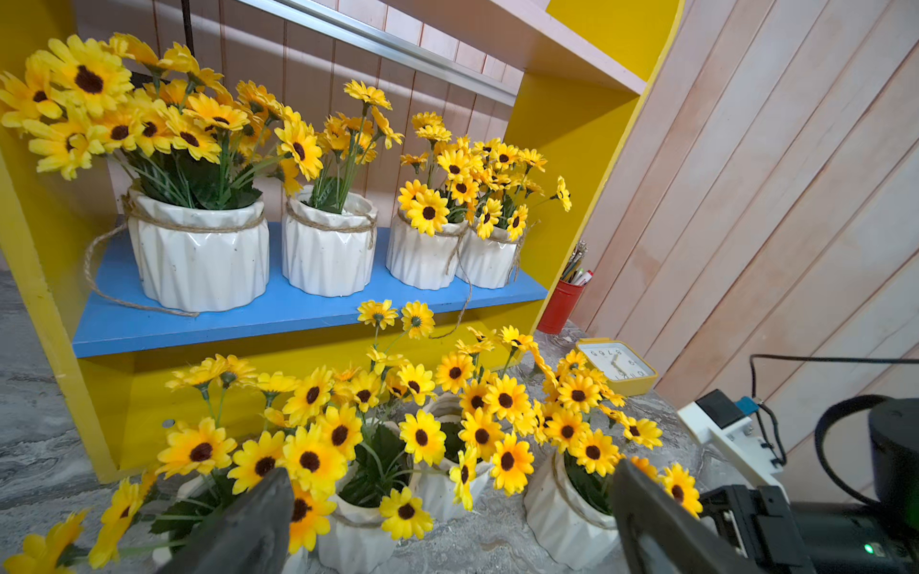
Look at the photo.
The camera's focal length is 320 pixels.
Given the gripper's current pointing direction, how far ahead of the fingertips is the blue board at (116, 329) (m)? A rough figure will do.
0.13m
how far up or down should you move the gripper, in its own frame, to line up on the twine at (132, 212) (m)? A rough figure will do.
Up: 0.03m
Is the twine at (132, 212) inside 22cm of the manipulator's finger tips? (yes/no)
No
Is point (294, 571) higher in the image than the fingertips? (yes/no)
No
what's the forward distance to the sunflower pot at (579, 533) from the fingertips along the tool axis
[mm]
109mm
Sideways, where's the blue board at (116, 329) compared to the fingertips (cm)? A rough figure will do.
Left: 23cm
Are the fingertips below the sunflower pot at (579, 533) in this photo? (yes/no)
No
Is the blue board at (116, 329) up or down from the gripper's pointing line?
Down
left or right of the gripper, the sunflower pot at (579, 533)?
Right
